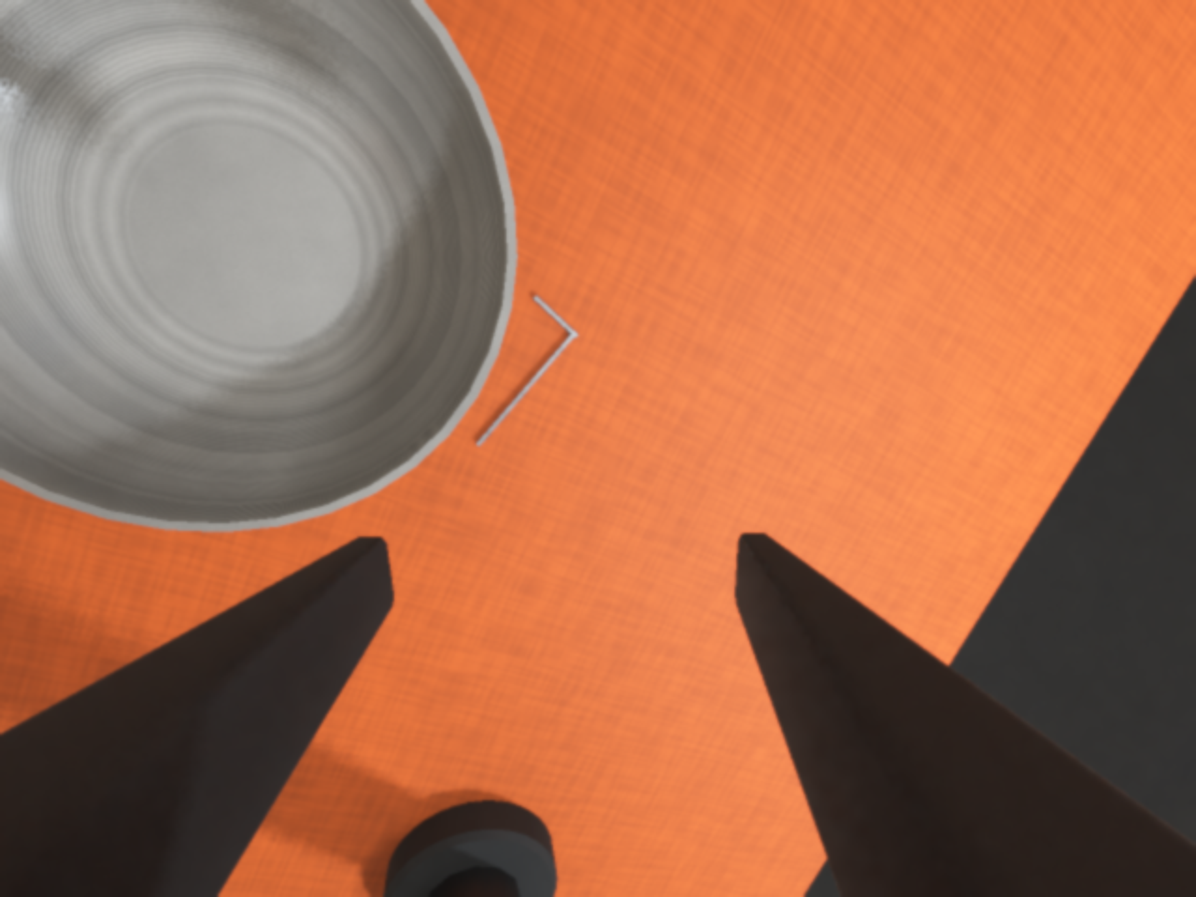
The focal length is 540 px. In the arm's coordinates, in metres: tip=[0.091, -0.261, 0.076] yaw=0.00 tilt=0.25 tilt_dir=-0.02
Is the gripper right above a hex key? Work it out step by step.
Hex key: at (539, 372)
Going straight down, the gripper lands at: (508, 415)
Gap right in the picture ~ 0.014 m
Gap up in the picture ~ 0.019 m
Picture right, in the arm's axes = (cos(yaw), sin(yaw)) = (cos(0.00), sin(0.00)) = (1.000, 0.000)
Picture up, in the arm's axes = (-sin(yaw), cos(yaw)) = (0.000, 1.000)
Move = gap right * picture right + gap up * picture up = 0.014 * (1.000, 0.000) + 0.019 * (0.000, 1.000) = (0.014, 0.019) m
Target = tip + move = (0.091, -0.261) + (0.014, 0.019) = (0.105, -0.242) m
Distance to move = sqrt(0.014**2 + 0.019**2) = 0.024 m
Lined up (within 0.02 m)? 0.024 >= 0.02, so no
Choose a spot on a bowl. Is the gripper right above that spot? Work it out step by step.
Bowl: at (240, 253)
Going straight down, the gripper lands at: (508, 415)
Gap right in the picture ~ -0.091 m
Gap up in the picture ~ 0.068 m
Picture right, in the arm's axes = (cos(yaw), sin(yaw)) = (cos(0.00), sin(0.00)) = (1.000, 0.000)
Picture up, in the arm's axes = (-sin(yaw), cos(yaw)) = (0.000, 1.000)
Move = gap right * picture right + gap up * picture up = -0.091 * (1.000, 0.000) + 0.068 * (0.000, 1.000) = (-0.091, 0.068) m
Target = tip + move = (0.091, -0.261) + (-0.091, 0.068) = (0.000, -0.193) m
Distance to move = sqrt((-0.091)**2 + 0.068**2) = 0.114 m
Lined up (within 0.02 m)? 0.114 >= 0.02, so no
